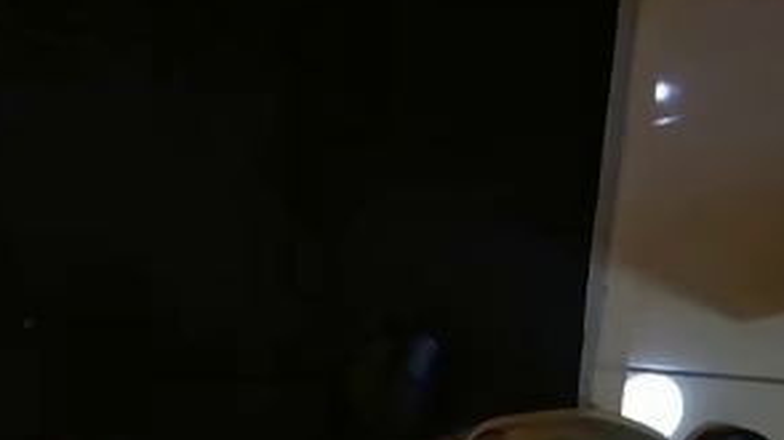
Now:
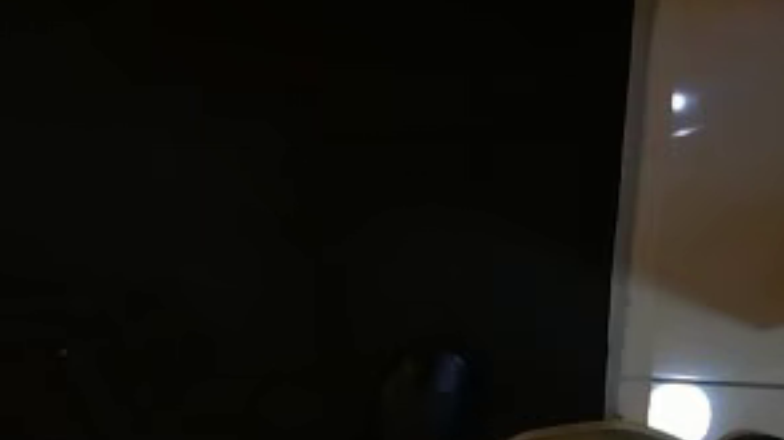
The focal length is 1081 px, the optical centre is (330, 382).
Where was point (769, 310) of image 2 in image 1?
[747, 302]
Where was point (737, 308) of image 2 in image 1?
[715, 298]
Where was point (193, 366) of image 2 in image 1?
[157, 342]
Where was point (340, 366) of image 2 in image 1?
[308, 347]
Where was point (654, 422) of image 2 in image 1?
[628, 412]
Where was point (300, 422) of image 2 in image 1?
[266, 403]
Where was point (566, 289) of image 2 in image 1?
[543, 274]
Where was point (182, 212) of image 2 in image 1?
[150, 182]
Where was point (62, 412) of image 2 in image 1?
[20, 386]
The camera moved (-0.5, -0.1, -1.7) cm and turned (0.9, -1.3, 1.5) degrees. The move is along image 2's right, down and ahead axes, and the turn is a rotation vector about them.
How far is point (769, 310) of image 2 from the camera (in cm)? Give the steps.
Same point in image 1: (747, 302)
Lens distortion: small
Without the rotation = (747, 302) rotated by (-0.9, 1.3, -1.5) degrees = (773, 307)
Shift in x = 773 - 769 = 4 px, too small to triangulate
Estimated depth ≈ 69.7 cm
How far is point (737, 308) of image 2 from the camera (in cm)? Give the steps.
Same point in image 1: (715, 298)
Lens distortion: small
Without the rotation = (715, 298) rotated by (-0.9, 1.3, -1.5) degrees = (740, 304)
Shift in y = 304 - 308 = -4 px, too small to triangulate
Estimated depth ≈ 69.3 cm
